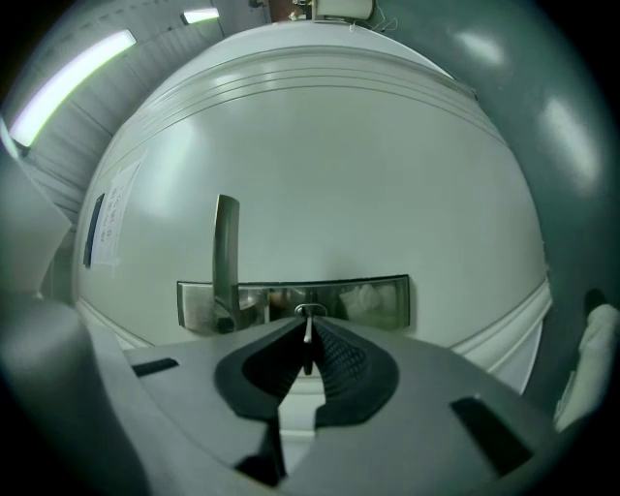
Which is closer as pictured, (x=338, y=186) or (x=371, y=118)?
(x=338, y=186)

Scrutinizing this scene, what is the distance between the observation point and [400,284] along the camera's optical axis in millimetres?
162

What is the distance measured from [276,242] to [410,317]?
0.661 ft

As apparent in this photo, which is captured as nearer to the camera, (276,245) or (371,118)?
(276,245)

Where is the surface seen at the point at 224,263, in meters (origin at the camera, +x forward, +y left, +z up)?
(0.114, 0.074, -0.015)

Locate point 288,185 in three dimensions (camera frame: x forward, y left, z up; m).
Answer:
(0.197, 0.032, 0.086)

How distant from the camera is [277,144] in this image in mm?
214

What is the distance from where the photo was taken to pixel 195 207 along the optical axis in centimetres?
19.7

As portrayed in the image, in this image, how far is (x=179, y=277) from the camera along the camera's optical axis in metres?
0.18

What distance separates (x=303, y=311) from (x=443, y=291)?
0.662 ft

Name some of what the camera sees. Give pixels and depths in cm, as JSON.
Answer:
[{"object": "brushed-steel rectangular lock plate", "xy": [373, 302], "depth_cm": 15.8}, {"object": "white panelled door", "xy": [329, 164], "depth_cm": 20.3}, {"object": "silver lever handle", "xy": [226, 255], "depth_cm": 11.6}]

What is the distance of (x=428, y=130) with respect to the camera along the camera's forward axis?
0.22m

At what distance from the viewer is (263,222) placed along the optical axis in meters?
0.19

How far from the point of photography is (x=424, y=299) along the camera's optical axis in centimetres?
16.5

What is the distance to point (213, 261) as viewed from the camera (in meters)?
0.11

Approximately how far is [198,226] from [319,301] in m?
0.21

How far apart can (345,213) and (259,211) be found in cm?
11.6

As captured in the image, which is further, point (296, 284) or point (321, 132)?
point (321, 132)
